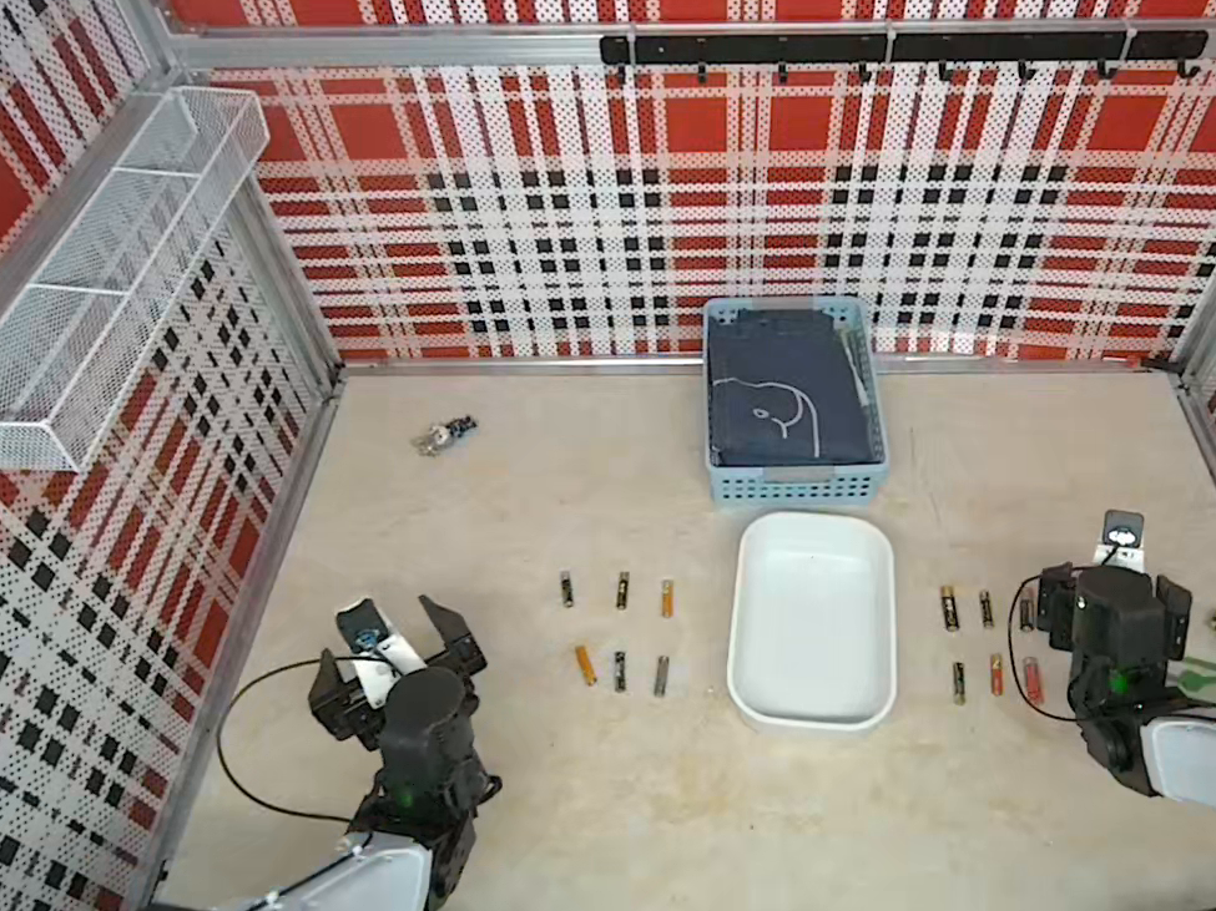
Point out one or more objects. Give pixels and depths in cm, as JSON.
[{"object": "small toy figure keychain", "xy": [429, 443], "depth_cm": 113.0}, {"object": "black hook rail", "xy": [1110, 45], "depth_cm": 90.1}, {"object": "folded dark blue garment", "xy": [787, 386], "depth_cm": 109.7}, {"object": "white wire mesh shelf", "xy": [53, 378], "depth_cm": 70.7}]
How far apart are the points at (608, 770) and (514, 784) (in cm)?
9.0
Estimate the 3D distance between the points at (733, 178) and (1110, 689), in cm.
68.3
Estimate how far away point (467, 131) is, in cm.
101.4
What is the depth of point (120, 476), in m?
0.861
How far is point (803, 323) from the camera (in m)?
1.208
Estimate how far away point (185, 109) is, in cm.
90.7
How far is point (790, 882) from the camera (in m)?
0.833
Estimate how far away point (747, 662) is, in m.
0.962
